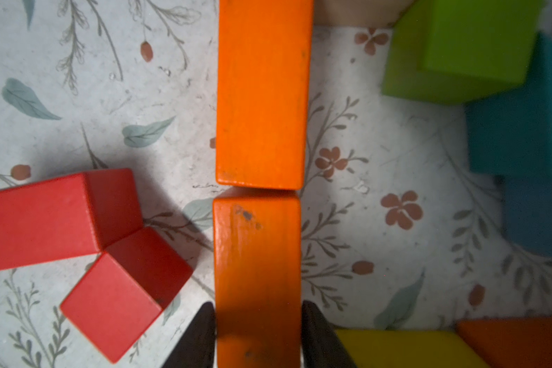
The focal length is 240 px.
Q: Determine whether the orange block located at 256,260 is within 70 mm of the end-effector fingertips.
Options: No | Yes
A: Yes
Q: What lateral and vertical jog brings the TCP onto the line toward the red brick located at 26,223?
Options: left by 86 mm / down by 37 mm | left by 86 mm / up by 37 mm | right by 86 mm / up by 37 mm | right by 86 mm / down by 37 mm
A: left by 86 mm / up by 37 mm
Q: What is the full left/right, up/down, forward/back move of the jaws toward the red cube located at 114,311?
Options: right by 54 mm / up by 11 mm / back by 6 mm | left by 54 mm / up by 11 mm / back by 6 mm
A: left by 54 mm / up by 11 mm / back by 6 mm
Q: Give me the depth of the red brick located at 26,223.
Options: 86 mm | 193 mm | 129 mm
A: 86 mm
